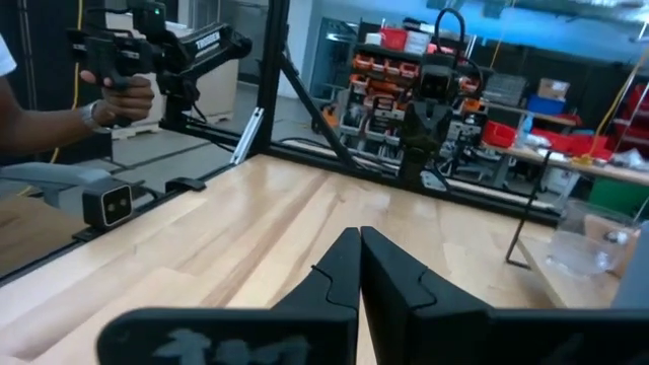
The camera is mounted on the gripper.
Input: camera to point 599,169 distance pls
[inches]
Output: 80.5 inches
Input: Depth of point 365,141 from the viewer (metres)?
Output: 2.344 metres
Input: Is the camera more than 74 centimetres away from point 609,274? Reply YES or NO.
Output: NO
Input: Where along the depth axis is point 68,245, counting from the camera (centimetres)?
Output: 35.3 centimetres
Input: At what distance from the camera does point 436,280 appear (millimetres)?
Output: 68 millimetres
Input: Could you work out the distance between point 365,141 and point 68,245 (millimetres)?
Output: 2103 millimetres
